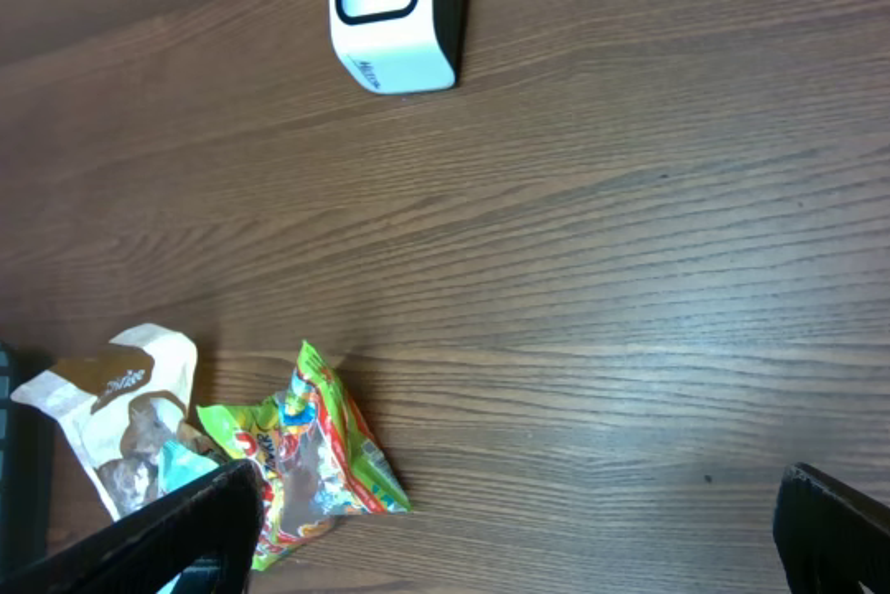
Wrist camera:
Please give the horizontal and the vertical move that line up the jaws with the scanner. Left: 0.088 meters, then up: 0.078 meters
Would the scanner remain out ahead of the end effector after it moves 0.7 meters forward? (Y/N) N
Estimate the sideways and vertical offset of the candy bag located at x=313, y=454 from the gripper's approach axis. Left: 0.140 meters, then down: 0.183 meters
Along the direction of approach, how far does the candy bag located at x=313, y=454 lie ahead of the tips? About 0.217 meters
